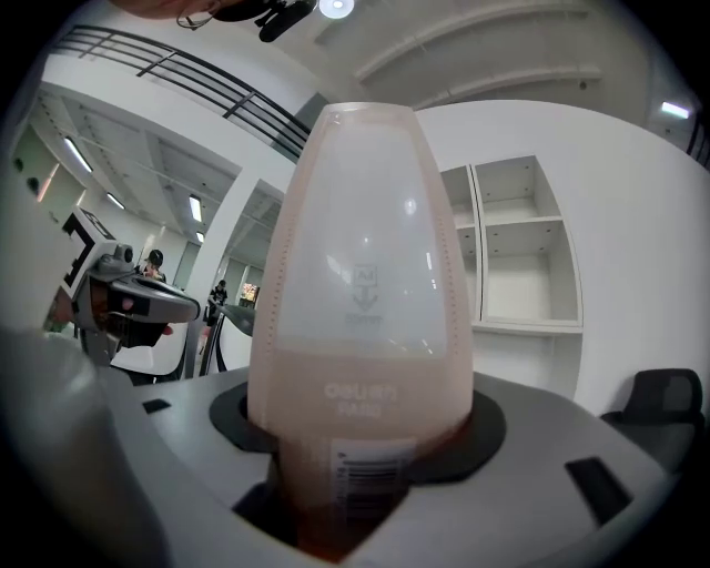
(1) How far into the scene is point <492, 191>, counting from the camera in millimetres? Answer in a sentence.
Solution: The camera depth at point <492, 191> is 563 mm.
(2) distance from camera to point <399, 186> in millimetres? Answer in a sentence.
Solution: From the viewpoint of this photo, point <399, 186> is 83 mm away.
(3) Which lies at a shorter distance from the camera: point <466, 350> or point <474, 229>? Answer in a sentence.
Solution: From the camera's viewpoint, the closer of point <466, 350> and point <474, 229> is point <466, 350>.
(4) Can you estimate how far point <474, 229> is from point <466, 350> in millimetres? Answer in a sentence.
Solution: Between point <466, 350> and point <474, 229>, the distance is 565 mm.
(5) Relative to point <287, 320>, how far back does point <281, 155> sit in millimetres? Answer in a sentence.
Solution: Seen from the camera, point <281, 155> lies further off than point <287, 320> by about 1513 mm.
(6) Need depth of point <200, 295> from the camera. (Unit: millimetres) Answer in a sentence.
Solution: From the viewpoint of this photo, point <200, 295> is 1053 mm away.
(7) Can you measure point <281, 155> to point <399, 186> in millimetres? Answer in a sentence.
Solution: Between point <281, 155> and point <399, 186>, the distance is 2235 mm.
